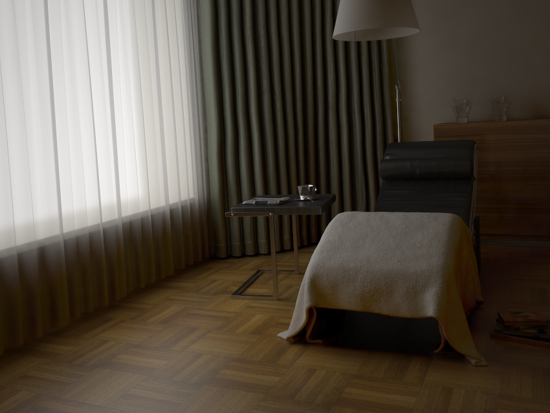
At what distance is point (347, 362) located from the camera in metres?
2.38

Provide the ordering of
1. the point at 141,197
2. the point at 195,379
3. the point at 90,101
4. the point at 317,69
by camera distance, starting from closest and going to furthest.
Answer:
the point at 195,379, the point at 90,101, the point at 141,197, the point at 317,69

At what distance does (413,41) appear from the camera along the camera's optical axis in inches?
181

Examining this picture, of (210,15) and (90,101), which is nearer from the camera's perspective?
(90,101)

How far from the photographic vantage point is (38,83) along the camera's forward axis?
2692 millimetres

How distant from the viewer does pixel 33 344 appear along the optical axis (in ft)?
9.10

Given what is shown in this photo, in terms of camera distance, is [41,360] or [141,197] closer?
[41,360]

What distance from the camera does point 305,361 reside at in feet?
7.92

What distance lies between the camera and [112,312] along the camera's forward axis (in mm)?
3174

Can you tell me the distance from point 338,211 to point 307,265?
0.76 metres

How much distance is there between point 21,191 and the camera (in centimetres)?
264

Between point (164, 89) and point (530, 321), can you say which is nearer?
point (530, 321)

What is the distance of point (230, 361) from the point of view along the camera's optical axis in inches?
96.6

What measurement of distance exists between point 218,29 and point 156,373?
2.53 m

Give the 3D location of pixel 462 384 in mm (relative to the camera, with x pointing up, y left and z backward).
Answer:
(-644, -685, -2145)

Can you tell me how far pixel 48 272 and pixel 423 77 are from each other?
3.25 meters

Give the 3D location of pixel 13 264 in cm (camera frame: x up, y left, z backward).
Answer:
(-26, 117, -259)

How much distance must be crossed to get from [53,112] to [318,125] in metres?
2.19

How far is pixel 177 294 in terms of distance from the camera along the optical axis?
3441mm

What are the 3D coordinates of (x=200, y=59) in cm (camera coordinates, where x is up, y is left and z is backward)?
(106, 54, -405)

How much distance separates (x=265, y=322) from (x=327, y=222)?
1.87m

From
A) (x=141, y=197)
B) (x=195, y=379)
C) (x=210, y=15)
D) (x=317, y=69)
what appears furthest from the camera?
(x=317, y=69)

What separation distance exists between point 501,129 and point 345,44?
134 cm
